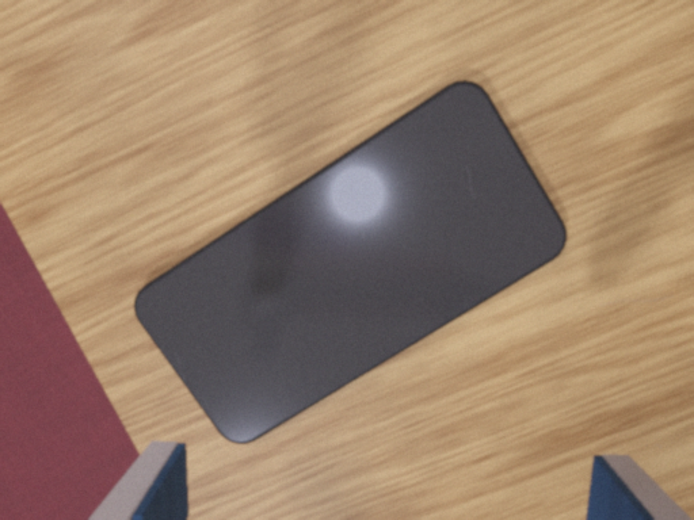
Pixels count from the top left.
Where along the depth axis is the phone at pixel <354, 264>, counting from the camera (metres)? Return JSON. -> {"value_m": 0.185}
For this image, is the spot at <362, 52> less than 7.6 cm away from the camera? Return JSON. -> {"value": false}
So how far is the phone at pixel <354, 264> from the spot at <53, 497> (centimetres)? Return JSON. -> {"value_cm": 15.5}
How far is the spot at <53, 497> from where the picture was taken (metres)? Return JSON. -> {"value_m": 0.211}
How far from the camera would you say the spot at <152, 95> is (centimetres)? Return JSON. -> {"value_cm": 18.5}
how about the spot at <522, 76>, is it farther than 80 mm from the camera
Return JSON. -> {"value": true}
